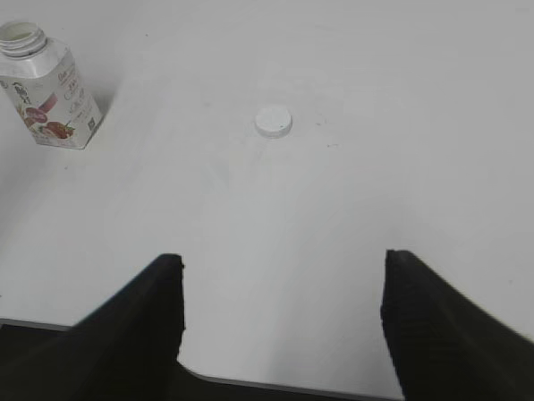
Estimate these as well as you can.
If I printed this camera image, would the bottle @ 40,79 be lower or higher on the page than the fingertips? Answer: higher
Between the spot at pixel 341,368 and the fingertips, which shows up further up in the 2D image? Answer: the fingertips
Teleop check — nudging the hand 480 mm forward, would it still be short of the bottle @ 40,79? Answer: no
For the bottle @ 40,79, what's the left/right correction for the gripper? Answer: 21.3 cm to the left
